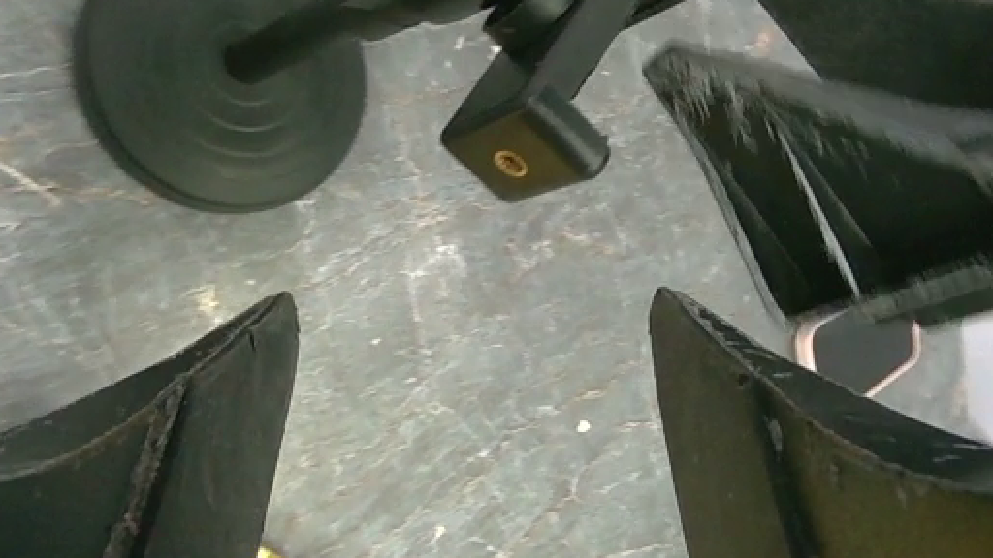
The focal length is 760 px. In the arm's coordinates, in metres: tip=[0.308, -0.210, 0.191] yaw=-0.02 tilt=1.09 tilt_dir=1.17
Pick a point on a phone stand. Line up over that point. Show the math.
Phone stand: pixel (220, 35)
Where the gripper would land: (209, 296)
Gap right in the picture ≈ -0.005 m
Gap up in the picture ≈ 0.097 m
Picture right, in the arm's axes = (cos(yaw), sin(yaw)) = (cos(-0.02), sin(-0.02)) = (1.000, -0.020)
Picture up, in the arm's axes = (-sin(yaw), cos(yaw)) = (0.020, 1.000)
Move = gap right · picture right + gap up · picture up = -0.005 · (1.000, -0.020) + 0.097 · (0.020, 1.000) = (-0.003, 0.097) m
Goal = tip + move = (0.308, -0.210) + (-0.003, 0.097) = (0.305, -0.113) m
Distance to move = √((-0.003)² + 0.097²) = 0.097 m
Lined up before the move (within 0.02 m)? 0.097 ≥ 0.02, so no
